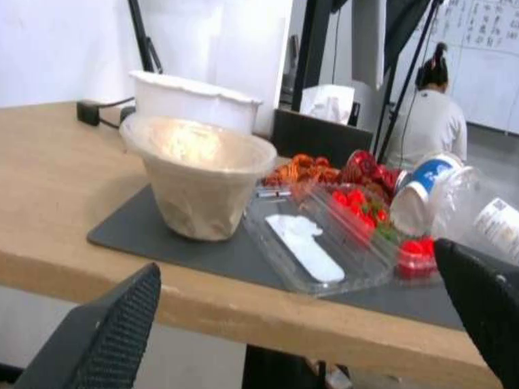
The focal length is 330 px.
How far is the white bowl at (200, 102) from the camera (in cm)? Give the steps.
Real size ≈ 18.5 cm
Edges: (135, 91), (256, 113)
Apparent size = sqrt((256 - 135)^2 + (113 - 91)^2) = 123 px
Distance from the camera = focal length * real size / apparent size = 330 * 18.5 / 123 = 49.6 cm
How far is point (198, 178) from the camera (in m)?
0.23
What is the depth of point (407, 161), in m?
2.05
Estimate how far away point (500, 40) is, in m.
2.36
